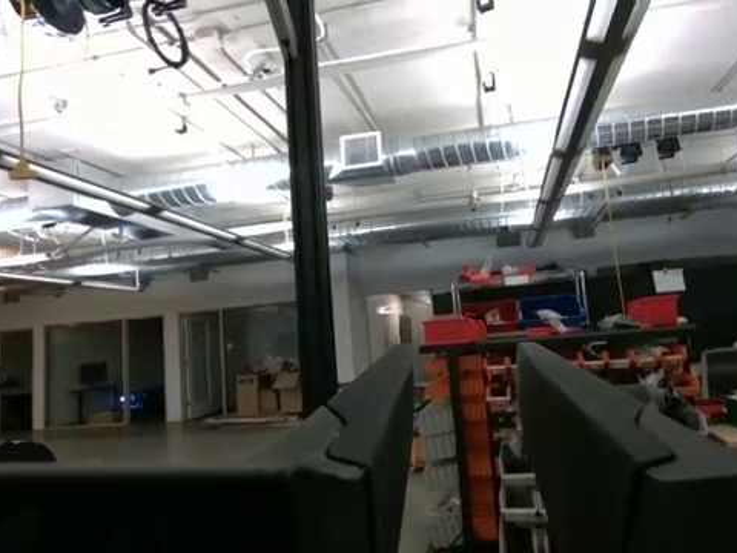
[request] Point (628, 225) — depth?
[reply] 4.75 m.
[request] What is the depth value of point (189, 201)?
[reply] 4.31 m.
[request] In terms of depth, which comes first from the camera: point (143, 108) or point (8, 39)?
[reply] Point (8, 39).
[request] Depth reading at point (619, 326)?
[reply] 2.05 m.
